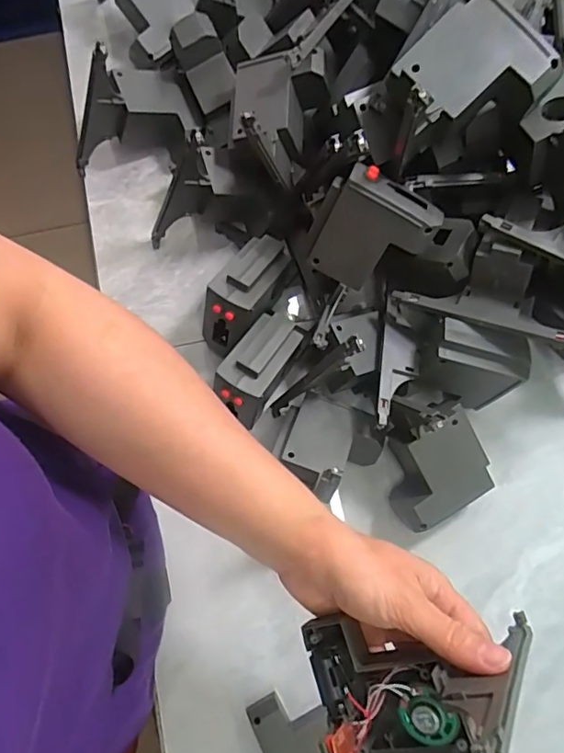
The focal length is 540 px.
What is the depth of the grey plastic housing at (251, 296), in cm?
46.4
